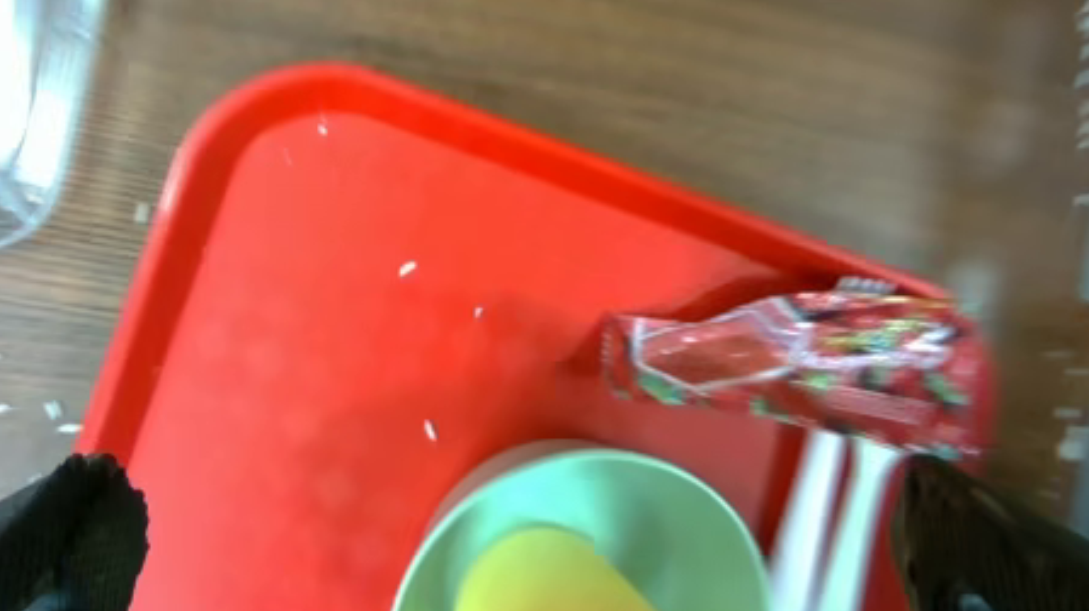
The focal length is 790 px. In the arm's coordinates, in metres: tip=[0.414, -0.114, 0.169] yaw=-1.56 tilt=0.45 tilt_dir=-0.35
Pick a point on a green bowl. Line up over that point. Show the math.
Green bowl: pixel (658, 522)
Going straight down, the gripper lands at: (427, 299)
Error right in the image ≈ 0.075 m
Error up in the image ≈ -0.073 m
Image right, in the arm's axes = (cos(yaw), sin(yaw)) = (cos(-1.56), sin(-1.56)) = (0.011, -1.000)
Image up, in the arm's axes = (-sin(yaw), cos(yaw)) = (1.000, 0.011)
Move = error right × image right + error up × image up = 0.075 × (0.011, -1.000) + (-0.073) × (1.000, 0.011) = (-0.072, -0.076) m
New position = tip + move = (0.414, -0.114) + (-0.072, -0.076) = (0.342, -0.190) m
Length of the move = √((-0.072)² + (-0.076)²) = 0.105 m
Lined up before moving (within 0.02 m)? 0.105 ≥ 0.02, so no
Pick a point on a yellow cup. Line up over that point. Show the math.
Yellow cup: pixel (546, 600)
Going straight down, the gripper lands at: (427, 299)
Error right in the image ≈ 0.029 m
Error up in the image ≈ -0.075 m
Image right, in the arm's axes = (cos(yaw), sin(yaw)) = (cos(-1.56), sin(-1.56)) = (0.011, -1.000)
Image up, in the arm's axes = (-sin(yaw), cos(yaw)) = (1.000, 0.011)
Move = error right × image right + error up × image up = 0.029 × (0.011, -1.000) + (-0.075) × (1.000, 0.011) = (-0.075, -0.030) m
New position = tip + move = (0.414, -0.114) + (-0.075, -0.030) = (0.339, -0.144) m
Length of the move = √((-0.075)² + (-0.030)²) = 0.081 m
Lined up before moving (within 0.02 m)? 0.081 ≥ 0.02, so no
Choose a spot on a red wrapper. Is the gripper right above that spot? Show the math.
Red wrapper: pixel (859, 362)
Going straight down, the gripper lands at: (427, 299)
Error right in the image ≈ 0.152 m
Error up in the image ≈ -0.023 m
Image right, in the arm's axes = (cos(yaw), sin(yaw)) = (cos(-1.56), sin(-1.56)) = (0.011, -1.000)
Image up, in the arm's axes = (-sin(yaw), cos(yaw)) = (1.000, 0.011)
Move = error right × image right + error up × image up = 0.152 × (0.011, -1.000) + (-0.023) × (1.000, 0.011) = (-0.021, -0.152) m
New position = tip + move = (0.414, -0.114) + (-0.021, -0.152) = (0.393, -0.266) m
Length of the move = √((-0.021)² + (-0.152)²) = 0.153 m
Lined up (within 0.02 m)? 0.153 ≥ 0.02, so no
